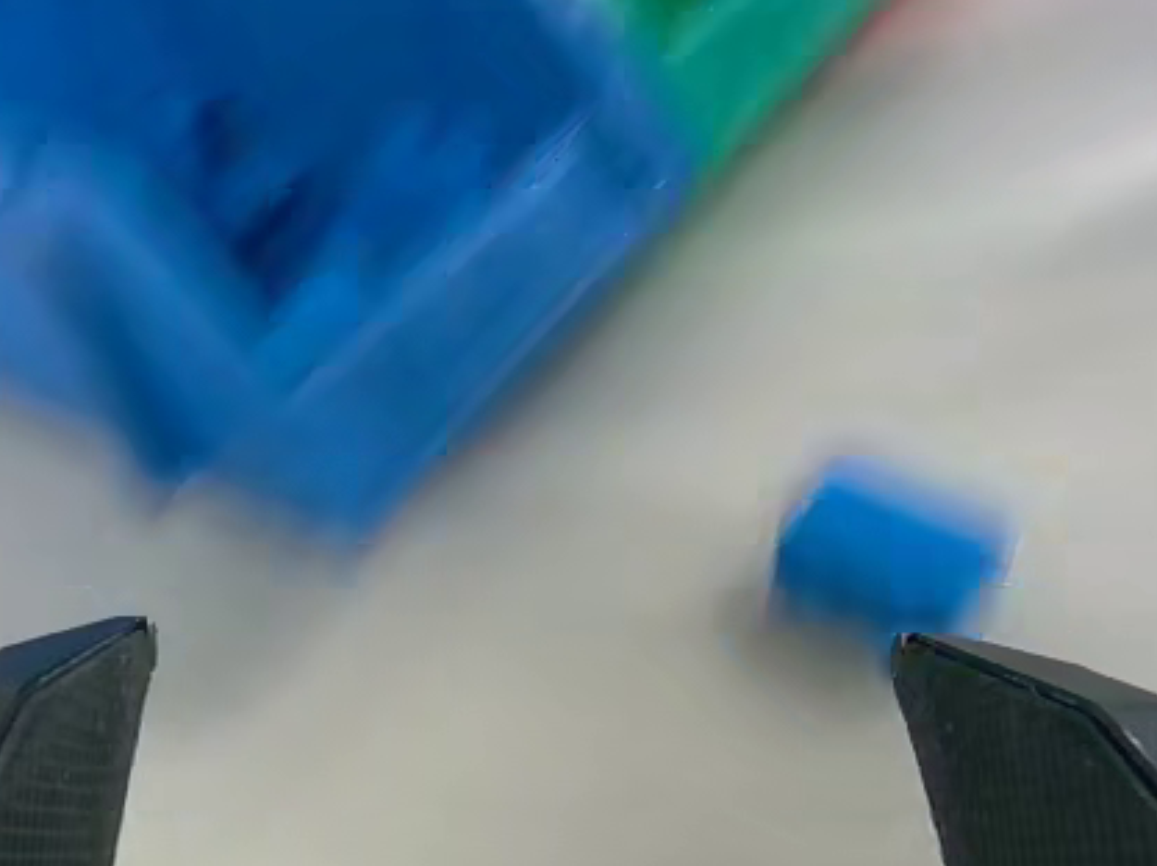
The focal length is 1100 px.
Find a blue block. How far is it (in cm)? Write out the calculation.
Pixel: (880, 559)
Endpoints: (791, 518), (977, 598)
Size in the image = sqrt((977 - 791)^2 + (598 - 518)^2) = 202 px
Actual size: about 3.1 cm
Depth = focal length * actual size / size in the image = 1100 * 3.1 / 202 = 16.9 cm
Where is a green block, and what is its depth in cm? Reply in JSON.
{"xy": [739, 6], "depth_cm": 23.6}
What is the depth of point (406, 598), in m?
0.195
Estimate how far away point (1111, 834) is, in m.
0.070
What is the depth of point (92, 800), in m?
0.085
